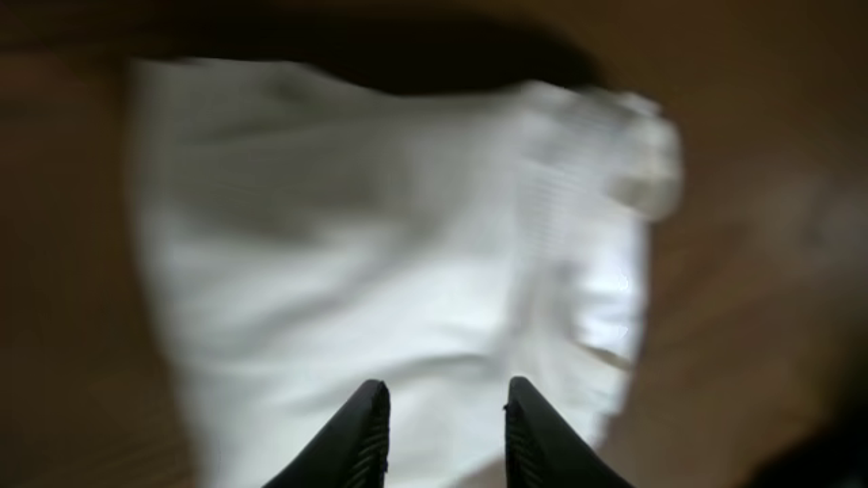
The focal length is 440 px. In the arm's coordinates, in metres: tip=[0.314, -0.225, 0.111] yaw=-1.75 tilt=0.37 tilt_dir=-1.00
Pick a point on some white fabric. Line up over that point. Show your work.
White fabric: at (393, 239)
Where the gripper would land: (367, 265)
Error right in the image ≈ 0.013 m
Error up in the image ≈ 0.013 m
Image right, in the arm's axes = (cos(yaw), sin(yaw)) = (cos(-1.75), sin(-1.75)) = (-0.178, -0.984)
Image up, in the arm's axes = (-sin(yaw), cos(yaw)) = (0.984, -0.178)
Move = error right * image right + error up * image up = 0.013 * (-0.178, -0.984) + 0.013 * (0.984, -0.178) = (0.010, -0.015) m
Target = tip + move = (0.314, -0.225) + (0.010, -0.015) = (0.324, -0.240) m
Distance to move = sqrt(0.010^2 + (-0.015)^2) = 0.018 m
Lined up to begin with (within 0.02 m)? 0.018 < 0.02, so yes
